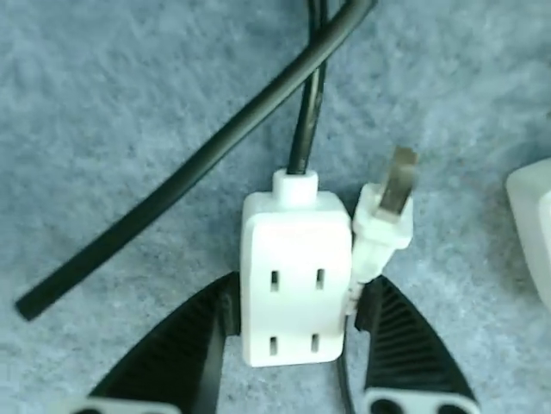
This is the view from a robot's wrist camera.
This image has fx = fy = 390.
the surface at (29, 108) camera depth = 10.2 cm
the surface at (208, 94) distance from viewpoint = 10.0 cm
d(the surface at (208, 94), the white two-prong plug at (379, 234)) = 5.6 cm
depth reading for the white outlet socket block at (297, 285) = 10.4 cm
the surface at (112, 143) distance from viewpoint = 10.6 cm
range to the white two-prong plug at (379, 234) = 9.5 cm
